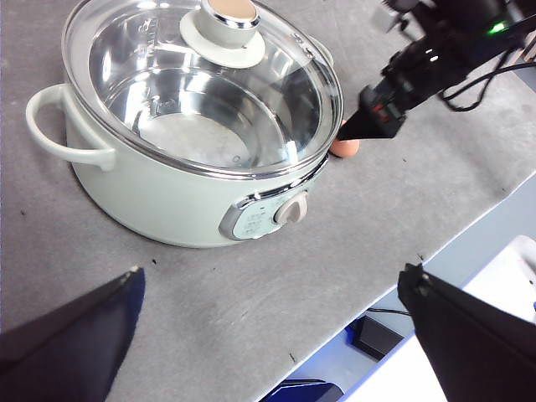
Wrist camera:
**Figure out whether the pot at <188, 142> lies left or right of the hand.**
left

